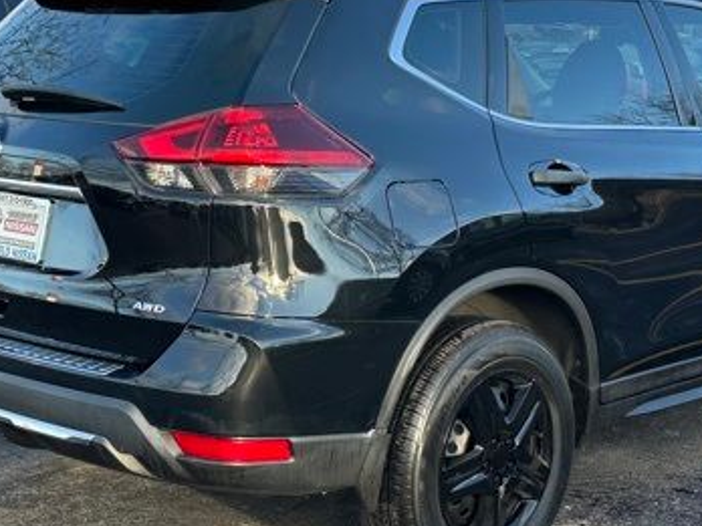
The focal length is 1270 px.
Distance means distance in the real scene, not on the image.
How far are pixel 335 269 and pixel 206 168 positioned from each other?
0.40m

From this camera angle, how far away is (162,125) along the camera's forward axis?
125 inches

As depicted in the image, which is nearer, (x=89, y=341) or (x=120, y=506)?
(x=89, y=341)

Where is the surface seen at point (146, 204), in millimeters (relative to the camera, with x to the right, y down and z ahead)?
(-507, -146, 3163)

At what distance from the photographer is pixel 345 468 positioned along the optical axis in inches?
128

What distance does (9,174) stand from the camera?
11.3 ft

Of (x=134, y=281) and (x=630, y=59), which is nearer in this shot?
(x=134, y=281)

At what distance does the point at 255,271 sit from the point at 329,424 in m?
0.44

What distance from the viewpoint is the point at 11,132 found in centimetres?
347

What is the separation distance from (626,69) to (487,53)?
0.69m

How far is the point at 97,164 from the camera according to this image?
10.6 ft

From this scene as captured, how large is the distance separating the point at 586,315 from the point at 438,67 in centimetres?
89

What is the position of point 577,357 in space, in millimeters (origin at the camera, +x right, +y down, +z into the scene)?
(701, 293, 3903)

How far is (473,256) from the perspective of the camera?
3.40 meters

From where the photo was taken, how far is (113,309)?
3.21m

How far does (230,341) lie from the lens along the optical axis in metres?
3.07

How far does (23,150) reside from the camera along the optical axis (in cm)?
341

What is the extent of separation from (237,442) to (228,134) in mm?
749

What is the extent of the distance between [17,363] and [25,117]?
2.19 ft

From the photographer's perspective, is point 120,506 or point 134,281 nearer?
point 134,281

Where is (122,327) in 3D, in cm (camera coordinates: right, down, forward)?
(-57, 16, 320)
